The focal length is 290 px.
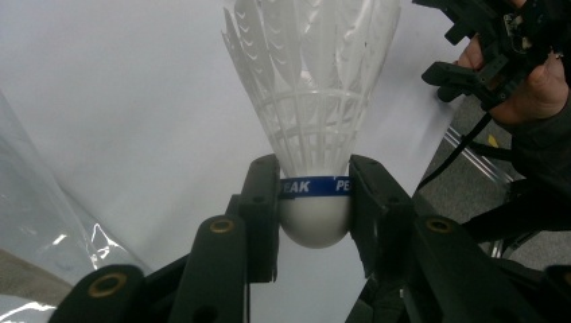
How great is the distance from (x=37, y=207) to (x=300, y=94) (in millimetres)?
235

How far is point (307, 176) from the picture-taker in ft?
0.291

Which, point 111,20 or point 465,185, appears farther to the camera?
point 465,185

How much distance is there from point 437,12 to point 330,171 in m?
0.479

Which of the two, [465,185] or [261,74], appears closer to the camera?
[261,74]

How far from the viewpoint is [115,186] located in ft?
0.774

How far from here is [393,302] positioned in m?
0.478

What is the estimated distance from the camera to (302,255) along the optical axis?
0.881ft

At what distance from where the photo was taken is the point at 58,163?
22.8 cm

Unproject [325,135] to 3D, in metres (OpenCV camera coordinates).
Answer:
(0.012, -0.008, 0.087)

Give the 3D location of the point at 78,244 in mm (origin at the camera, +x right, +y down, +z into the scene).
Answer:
(-154, 61, 215)

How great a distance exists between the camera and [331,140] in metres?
0.088

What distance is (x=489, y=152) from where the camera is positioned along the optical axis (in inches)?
53.77

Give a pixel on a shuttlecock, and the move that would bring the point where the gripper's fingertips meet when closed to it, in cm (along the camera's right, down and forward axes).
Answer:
(313, 101), offset (-0.2, -2.5, -3.0)

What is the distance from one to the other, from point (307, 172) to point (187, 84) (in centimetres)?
23.1

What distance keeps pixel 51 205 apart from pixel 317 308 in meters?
0.229

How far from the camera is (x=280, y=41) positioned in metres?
0.080

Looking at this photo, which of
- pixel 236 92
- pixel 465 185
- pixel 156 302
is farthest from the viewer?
pixel 465 185
